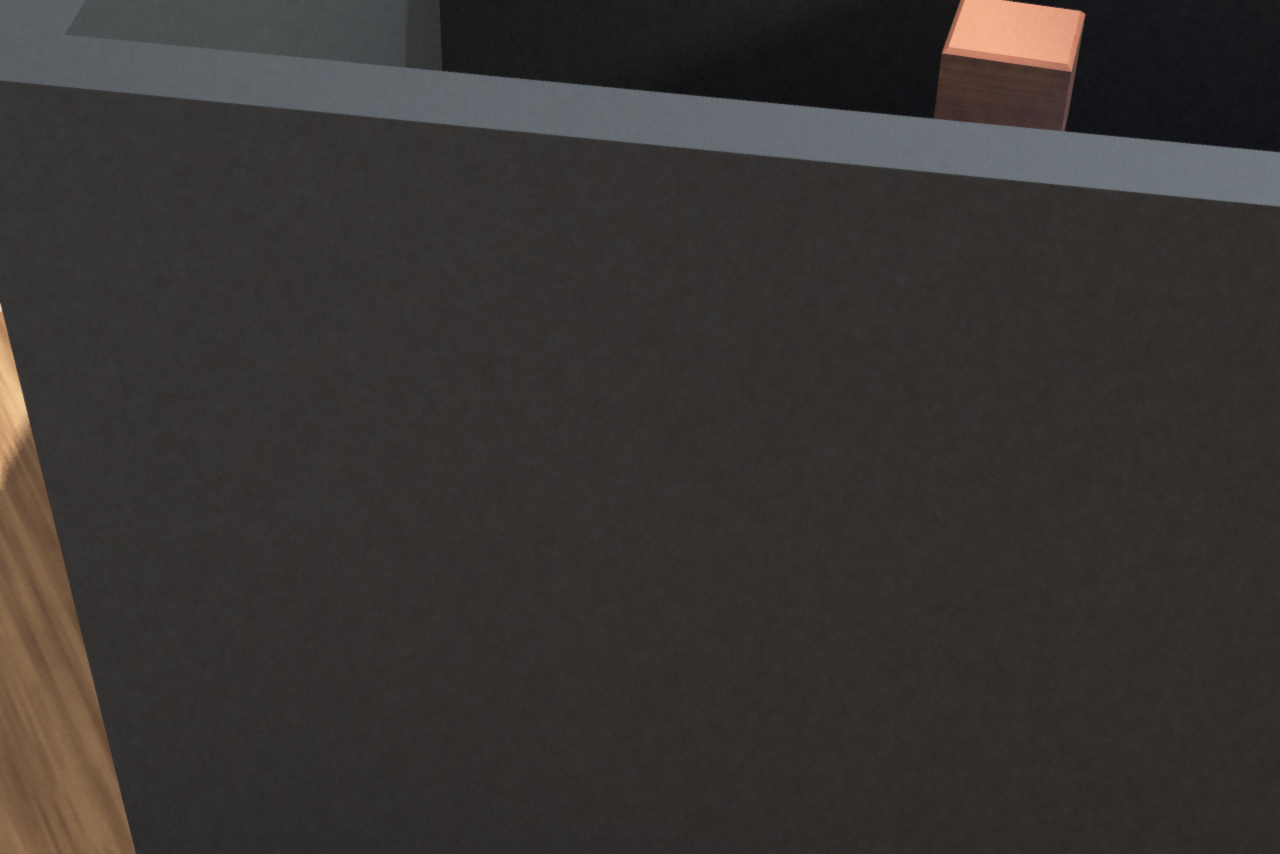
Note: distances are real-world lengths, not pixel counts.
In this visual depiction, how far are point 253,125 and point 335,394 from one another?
0.176 feet

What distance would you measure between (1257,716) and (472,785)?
0.504 feet

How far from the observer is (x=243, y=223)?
301 mm

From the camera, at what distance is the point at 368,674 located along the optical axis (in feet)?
1.23

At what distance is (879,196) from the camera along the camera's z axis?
0.28m

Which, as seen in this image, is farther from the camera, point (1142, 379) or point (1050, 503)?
point (1050, 503)

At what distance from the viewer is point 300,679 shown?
0.38 meters

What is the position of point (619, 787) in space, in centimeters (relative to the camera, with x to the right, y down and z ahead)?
(-0.4, 7.2, 38.9)

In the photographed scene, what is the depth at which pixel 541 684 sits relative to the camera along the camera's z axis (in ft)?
1.21

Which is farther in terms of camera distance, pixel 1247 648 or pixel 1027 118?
pixel 1027 118

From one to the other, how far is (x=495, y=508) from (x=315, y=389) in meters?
0.04

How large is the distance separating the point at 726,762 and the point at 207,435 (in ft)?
0.40

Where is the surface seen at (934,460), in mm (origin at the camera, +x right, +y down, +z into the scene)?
(48, 5, 318)

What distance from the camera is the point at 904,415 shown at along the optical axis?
312 millimetres

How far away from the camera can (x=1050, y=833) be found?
0.38 metres

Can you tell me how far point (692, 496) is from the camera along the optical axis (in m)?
0.33
